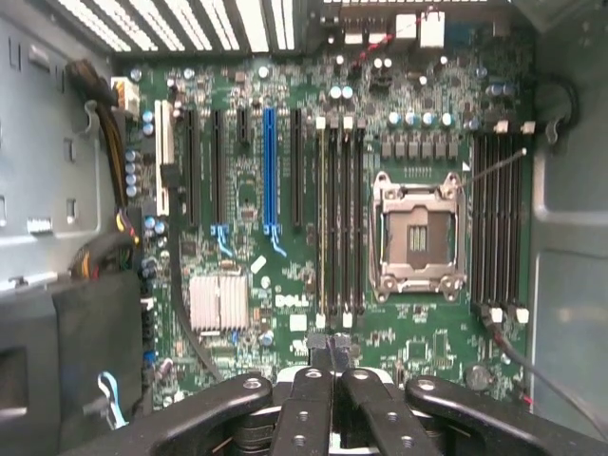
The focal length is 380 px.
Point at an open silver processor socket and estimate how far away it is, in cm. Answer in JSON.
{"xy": [418, 233], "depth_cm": 29.5}
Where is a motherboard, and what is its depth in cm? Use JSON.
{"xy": [237, 351], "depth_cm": 30.3}
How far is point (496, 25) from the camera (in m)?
0.265
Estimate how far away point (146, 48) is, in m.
0.275
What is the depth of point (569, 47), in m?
0.253
